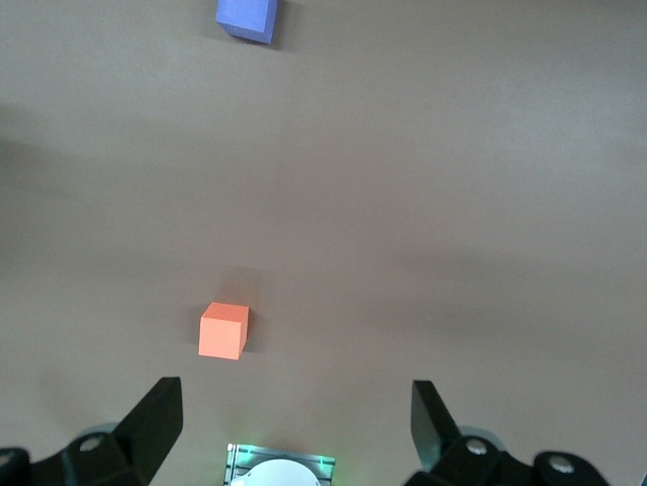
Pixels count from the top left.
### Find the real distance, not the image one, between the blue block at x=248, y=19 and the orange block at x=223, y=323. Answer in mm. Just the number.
406

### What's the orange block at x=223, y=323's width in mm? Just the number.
67

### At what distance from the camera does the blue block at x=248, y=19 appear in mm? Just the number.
474

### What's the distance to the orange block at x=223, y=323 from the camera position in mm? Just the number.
574

